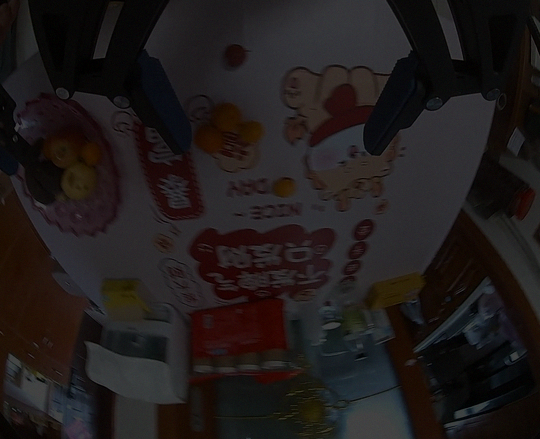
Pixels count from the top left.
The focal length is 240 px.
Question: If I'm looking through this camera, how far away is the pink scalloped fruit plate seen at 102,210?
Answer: 34.3 cm

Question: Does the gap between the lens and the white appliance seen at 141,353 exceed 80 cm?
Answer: no

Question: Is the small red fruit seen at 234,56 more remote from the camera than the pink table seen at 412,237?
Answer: no

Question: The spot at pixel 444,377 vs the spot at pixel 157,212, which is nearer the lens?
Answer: the spot at pixel 157,212

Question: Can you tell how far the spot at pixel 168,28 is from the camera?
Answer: 21.9 cm

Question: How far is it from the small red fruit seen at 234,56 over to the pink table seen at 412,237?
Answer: 56.5 cm

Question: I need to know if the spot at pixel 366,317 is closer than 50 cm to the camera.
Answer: no

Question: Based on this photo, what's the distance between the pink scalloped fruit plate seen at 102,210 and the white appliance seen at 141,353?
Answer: 41.2 cm

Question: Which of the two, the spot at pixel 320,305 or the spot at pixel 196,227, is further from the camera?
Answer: the spot at pixel 320,305

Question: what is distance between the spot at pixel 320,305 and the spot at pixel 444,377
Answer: 194.3 cm

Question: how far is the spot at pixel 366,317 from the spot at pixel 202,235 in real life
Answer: 55.4 cm

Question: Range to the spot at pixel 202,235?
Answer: 46.1 cm

